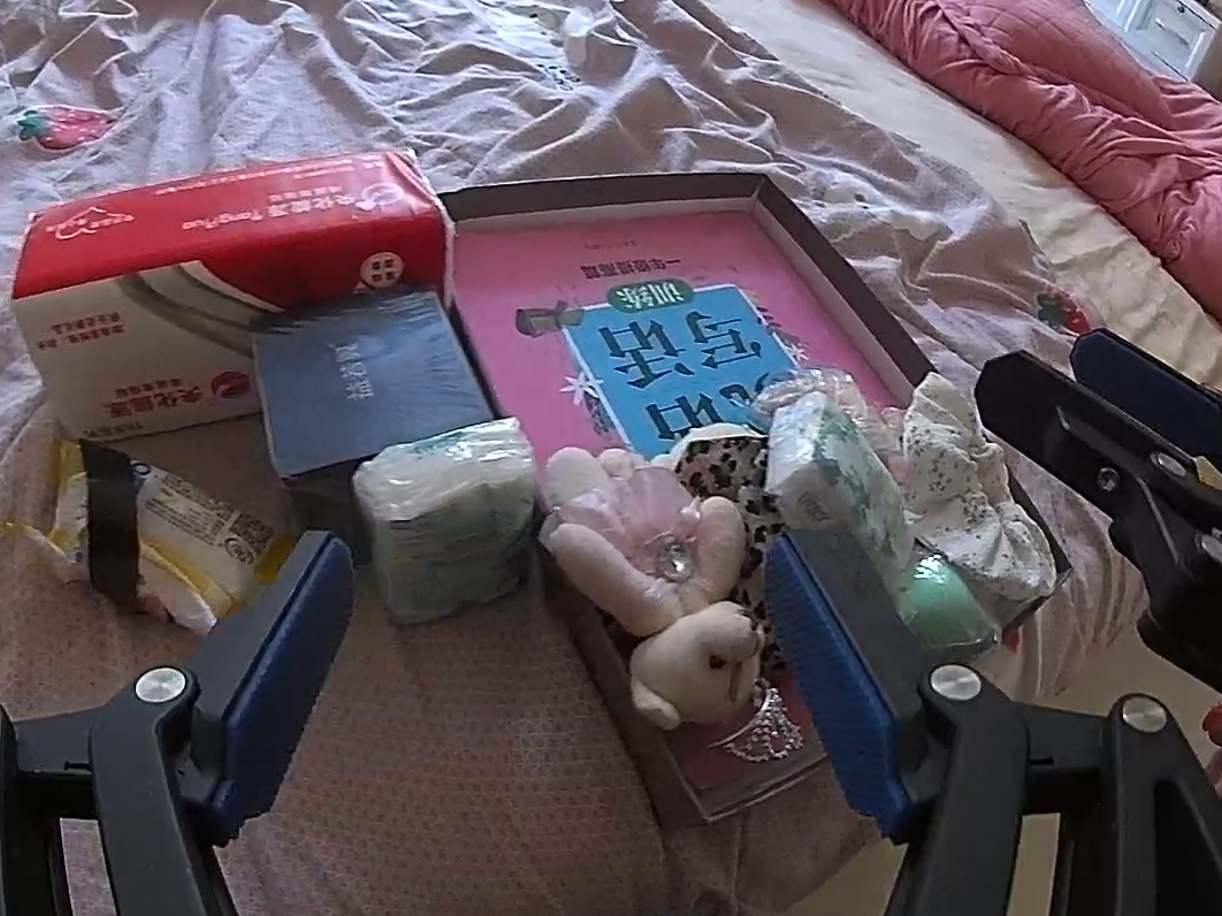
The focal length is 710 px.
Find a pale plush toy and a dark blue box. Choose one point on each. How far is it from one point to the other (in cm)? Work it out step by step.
Pale plush toy: at (687, 587), depth ≈ 21.8 cm
Dark blue box: at (371, 386), depth ≈ 23.3 cm
Difference in the image plane ≈ 12.3 cm
Depth difference = 23.3 − 21.8 = 1.5 cm
Distance = √(difference in the image plane² + depth difference²) = √(12.3² + 1.5²) = 12.4 cm
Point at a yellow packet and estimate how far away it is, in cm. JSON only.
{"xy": [158, 541], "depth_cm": 21.5}
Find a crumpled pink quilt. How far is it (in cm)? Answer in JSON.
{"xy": [1009, 58], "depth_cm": 68.9}
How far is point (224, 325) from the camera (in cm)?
24.7
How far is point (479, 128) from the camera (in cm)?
46.0
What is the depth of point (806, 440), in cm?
22.0
